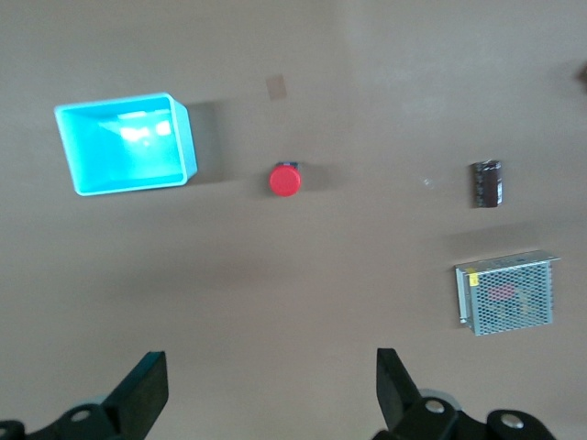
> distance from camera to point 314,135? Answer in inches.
19 in
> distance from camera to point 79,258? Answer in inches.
21 in
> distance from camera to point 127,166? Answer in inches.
20 in
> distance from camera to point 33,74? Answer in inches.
19 in
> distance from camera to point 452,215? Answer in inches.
20 in
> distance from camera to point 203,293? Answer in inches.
22 in
